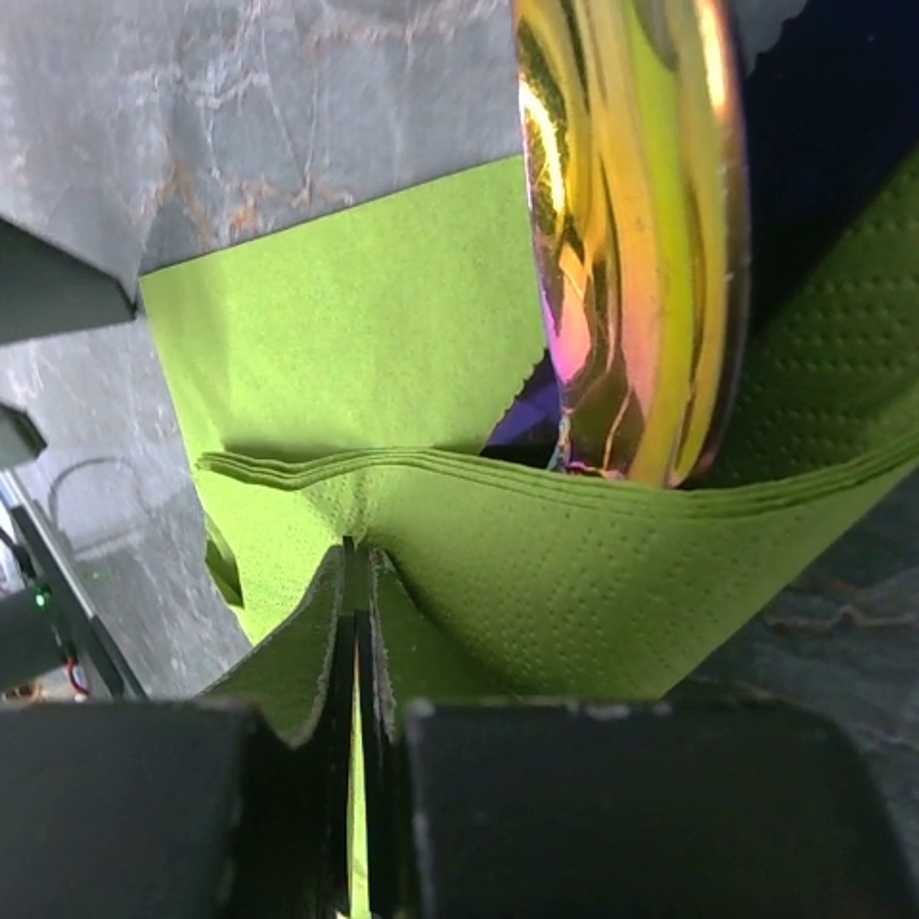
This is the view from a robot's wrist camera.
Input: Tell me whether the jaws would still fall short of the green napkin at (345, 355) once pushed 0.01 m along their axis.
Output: yes
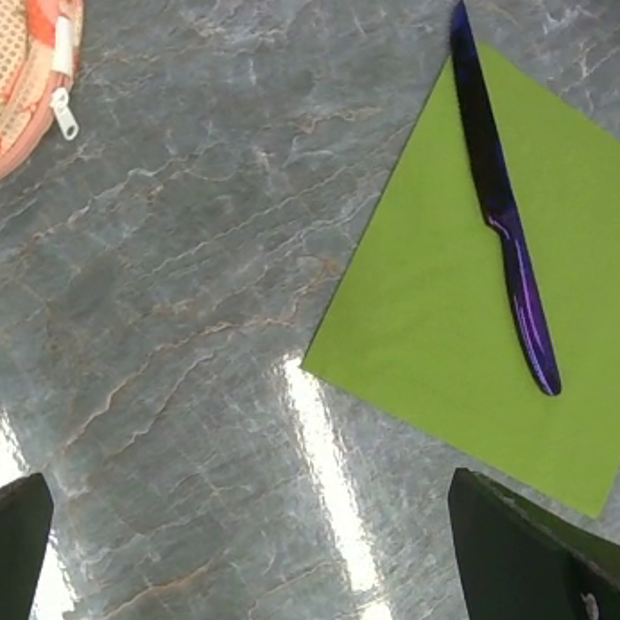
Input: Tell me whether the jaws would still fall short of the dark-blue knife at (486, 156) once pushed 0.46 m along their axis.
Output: no
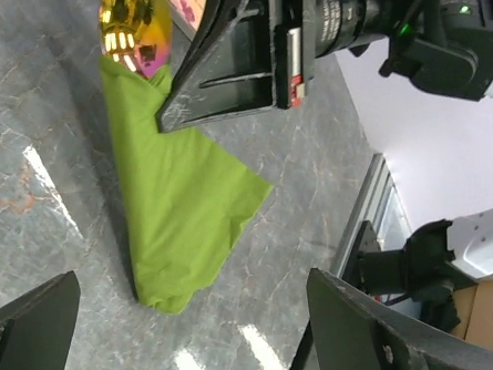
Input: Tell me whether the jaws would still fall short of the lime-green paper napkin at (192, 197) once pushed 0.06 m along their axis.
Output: yes
